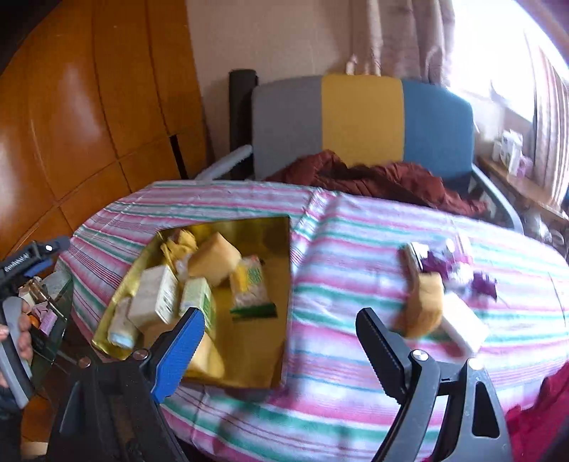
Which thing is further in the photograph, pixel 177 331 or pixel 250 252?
pixel 250 252

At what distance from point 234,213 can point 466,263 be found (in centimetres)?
49.9

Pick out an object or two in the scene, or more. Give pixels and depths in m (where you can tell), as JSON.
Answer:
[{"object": "gold tray", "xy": [255, 355], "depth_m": 0.239}, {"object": "white box", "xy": [462, 329]}, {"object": "yellow sponge", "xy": [425, 306], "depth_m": 0.202}]

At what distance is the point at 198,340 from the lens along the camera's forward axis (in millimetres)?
105

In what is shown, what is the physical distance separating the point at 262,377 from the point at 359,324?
16.5 centimetres

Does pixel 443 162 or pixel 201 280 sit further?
pixel 443 162

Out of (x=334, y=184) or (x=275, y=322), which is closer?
(x=275, y=322)

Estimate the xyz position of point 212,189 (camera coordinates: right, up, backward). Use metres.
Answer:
(-0.206, 0.179, -0.630)

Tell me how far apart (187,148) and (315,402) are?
4.713 feet

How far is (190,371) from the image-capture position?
8.13 inches

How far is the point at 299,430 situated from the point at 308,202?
0.440 metres

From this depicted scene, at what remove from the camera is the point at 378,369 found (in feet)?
0.259

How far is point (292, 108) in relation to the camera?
89.1 cm

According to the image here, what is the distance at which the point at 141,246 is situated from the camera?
0.458 meters

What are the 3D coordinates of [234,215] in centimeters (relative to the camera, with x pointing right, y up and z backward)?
(-10.3, 7.5, -49.0)

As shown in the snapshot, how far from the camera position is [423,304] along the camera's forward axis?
204mm

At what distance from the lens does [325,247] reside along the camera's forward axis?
37.0 centimetres

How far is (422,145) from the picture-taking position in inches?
28.74
